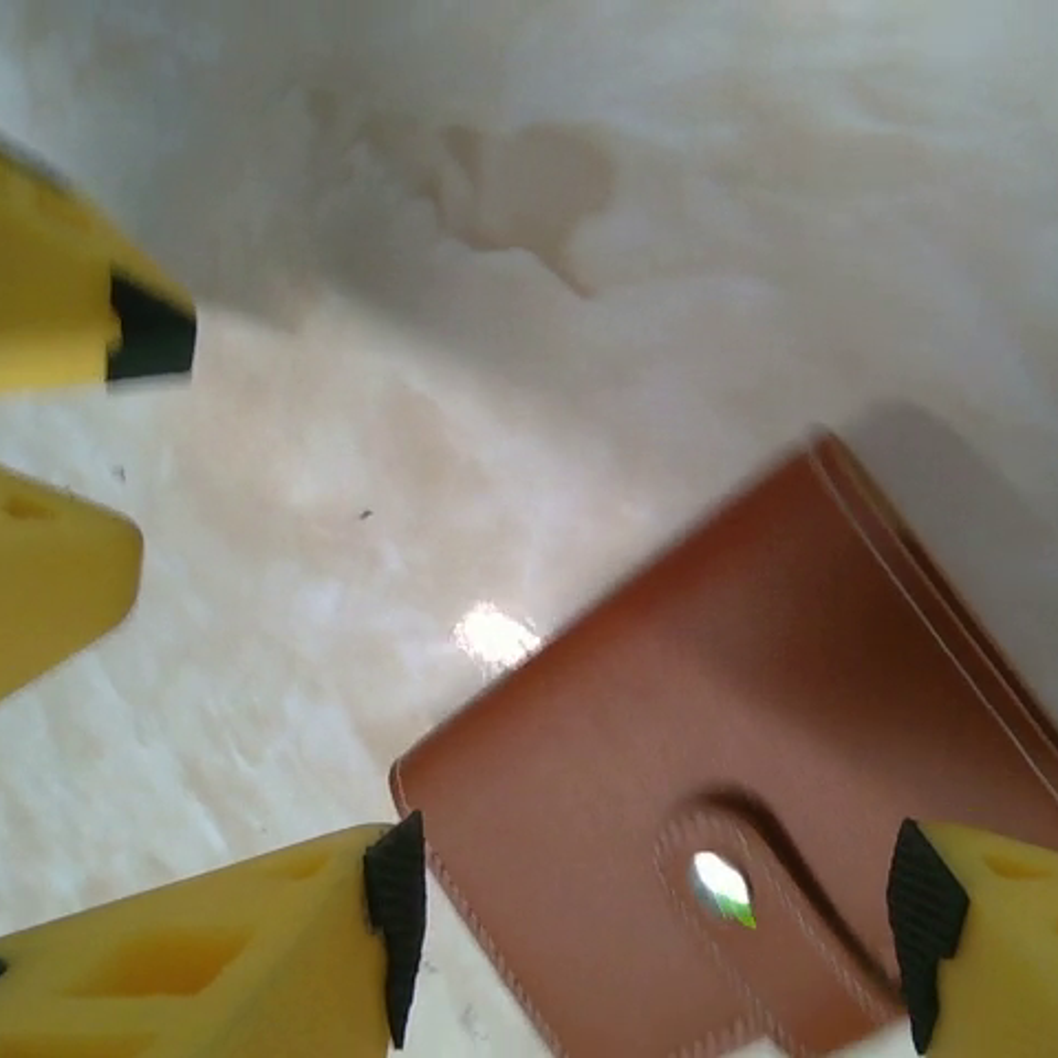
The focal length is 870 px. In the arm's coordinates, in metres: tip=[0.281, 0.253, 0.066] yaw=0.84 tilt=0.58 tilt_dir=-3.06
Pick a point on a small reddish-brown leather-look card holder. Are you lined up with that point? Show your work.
Small reddish-brown leather-look card holder: at (666, 805)
Where the gripper would land: (775, 753)
Offset right in the picture ≈ -0.018 m
Offset up in the picture ≈ -0.011 m
Picture right, in the arm's axes = (cos(yaw), sin(yaw)) = (cos(0.84), sin(0.84)) = (0.667, 0.745)
Picture up, in the arm's axes = (-sin(yaw), cos(yaw)) = (-0.745, 0.667)
Move = offset right · picture right + offset up · picture up = -0.018 · (0.667, 0.745) + (-0.011) · (-0.745, 0.667) = (-0.004, -0.021) m
New position = tip + move = (0.281, 0.253) + (-0.004, -0.021) = (0.277, 0.232) m
Length of the move = √((-0.004)² + (-0.021)²) = 0.021 m
Lined up (within 0.02 m)? 0.021 ≥ 0.02, so no
